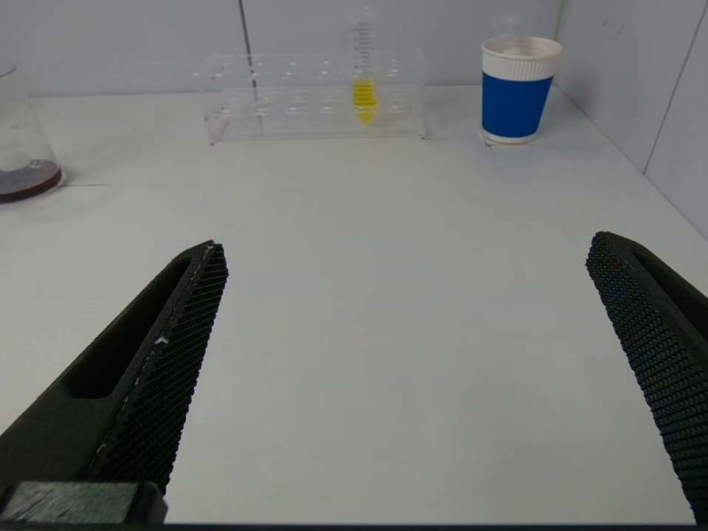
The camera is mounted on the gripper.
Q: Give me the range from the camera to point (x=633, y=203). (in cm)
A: Roughly 40.0 centimeters from the viewpoint.
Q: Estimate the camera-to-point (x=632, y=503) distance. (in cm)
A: Maybe 20.5 centimeters.
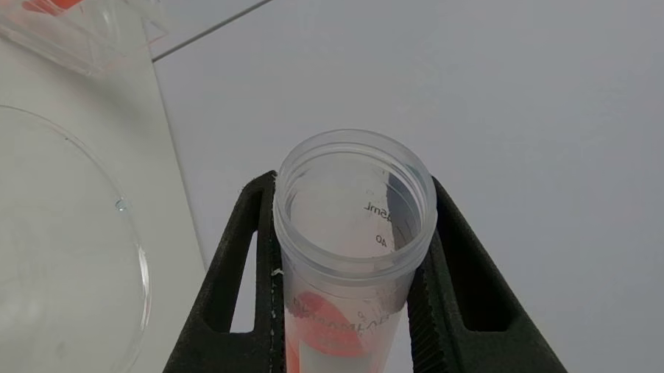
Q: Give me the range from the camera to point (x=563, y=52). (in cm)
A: Roughly 34.3 centimeters from the viewpoint.
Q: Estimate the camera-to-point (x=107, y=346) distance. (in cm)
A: Maybe 25.1 centimeters.
